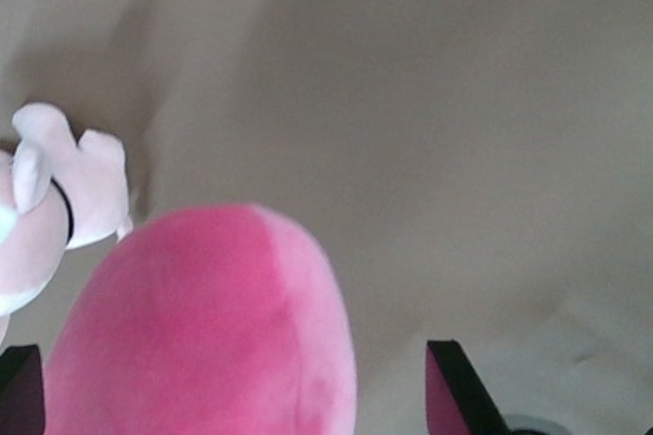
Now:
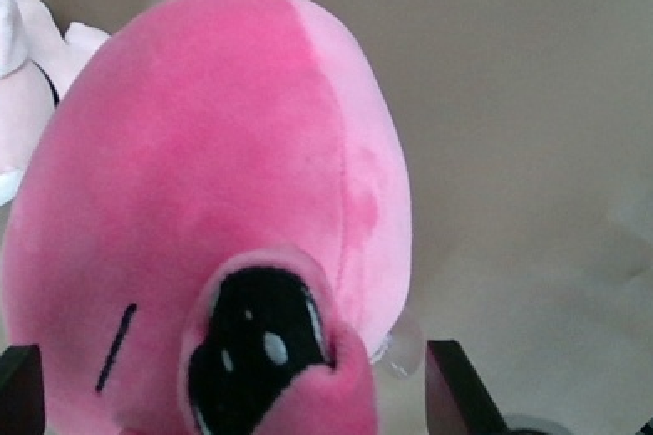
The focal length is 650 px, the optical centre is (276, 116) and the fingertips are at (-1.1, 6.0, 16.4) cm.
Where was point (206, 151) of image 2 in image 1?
[195, 388]
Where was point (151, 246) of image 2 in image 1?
out of view
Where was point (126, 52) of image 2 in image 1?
[136, 276]
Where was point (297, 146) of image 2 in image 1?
[263, 387]
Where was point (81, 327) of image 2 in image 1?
out of view
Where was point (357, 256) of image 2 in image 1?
out of view
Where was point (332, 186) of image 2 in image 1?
[288, 417]
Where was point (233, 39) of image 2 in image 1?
[221, 283]
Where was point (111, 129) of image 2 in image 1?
[122, 355]
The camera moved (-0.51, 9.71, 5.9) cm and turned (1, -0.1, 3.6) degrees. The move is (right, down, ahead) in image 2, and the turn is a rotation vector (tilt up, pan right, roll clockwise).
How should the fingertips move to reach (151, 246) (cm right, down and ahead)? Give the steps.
Same point in image 1: out of view, so can't triangulate
Estimated depth ≈ 16.0 cm
Right of the camera = (x − centre x) × depth / focal length = (151 − 276) × 16.0 / 650 = -3.1 cm
Down from the camera = (y − centre y) × depth / focal length = (246 − 116) × 16.0 / 650 = 3.2 cm
From the fingertips = (right, down, depth) − fingertips = (-3.1, 3.2, 16.0) − (-1.1, 6.0, 16.4) = (-2.0, -2.8, -0.4) cm
Between the fingers? no
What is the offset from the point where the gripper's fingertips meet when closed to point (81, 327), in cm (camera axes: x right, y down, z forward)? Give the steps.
Same point in image 1: out of view, so can't triangulate
Estimated depth ≈ 16.3 cm
Right of the camera = (x − centre x) × depth / focal length = (81 − 276) × 16.3 / 650 = -4.9 cm
Down from the camera = (y − centre y) × depth / focal length = (327 − 116) × 16.3 / 650 = 5.3 cm
From the fingertips = (right, down, depth) − fingertips = (-4.9, 5.3, 16.3) − (-1.1, 6.0, 16.4) = (-3.8, -0.7, -0.1) cm
Between the fingers? maybe
